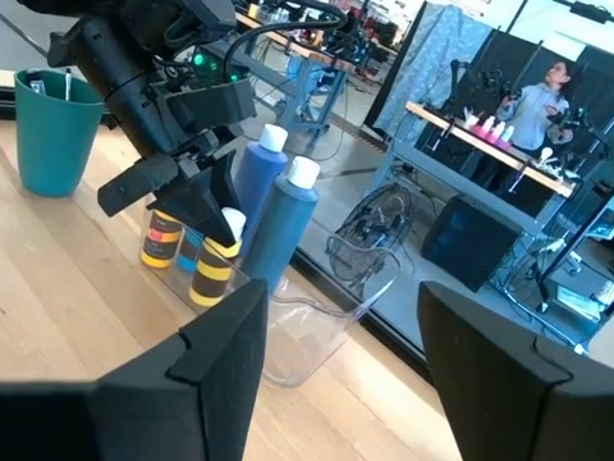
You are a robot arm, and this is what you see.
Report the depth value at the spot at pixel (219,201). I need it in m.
0.394
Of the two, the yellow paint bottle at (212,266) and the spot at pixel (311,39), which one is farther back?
spot at pixel (311,39)
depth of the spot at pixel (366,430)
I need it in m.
0.379
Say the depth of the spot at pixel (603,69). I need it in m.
3.080
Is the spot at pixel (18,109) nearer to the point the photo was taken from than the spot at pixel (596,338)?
No
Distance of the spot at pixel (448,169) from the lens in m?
2.898
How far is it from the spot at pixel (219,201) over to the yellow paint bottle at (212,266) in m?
0.062
